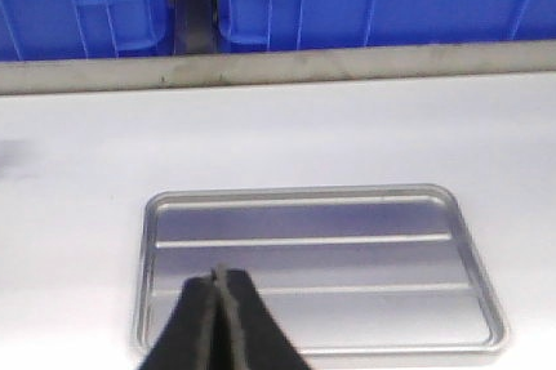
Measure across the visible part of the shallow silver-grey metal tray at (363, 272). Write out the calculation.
True size ≈ 23.1 cm
Opposite edges: (142, 270), (483, 270)
Apparent size = 483 - 142 = 341 px
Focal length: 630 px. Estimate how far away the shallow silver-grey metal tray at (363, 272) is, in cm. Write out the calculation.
Distance from the camera = focal length × true size / apparent size = 630 × 23.1 / 341 = 42.7 cm
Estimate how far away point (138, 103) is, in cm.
60.2
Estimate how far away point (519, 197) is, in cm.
48.9
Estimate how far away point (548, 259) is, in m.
0.444
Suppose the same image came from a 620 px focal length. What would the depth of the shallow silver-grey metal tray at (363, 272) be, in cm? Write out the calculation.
Distance from the camera = focal length × true size / apparent size = 620 × 23.1 / 341 = 42.0 cm
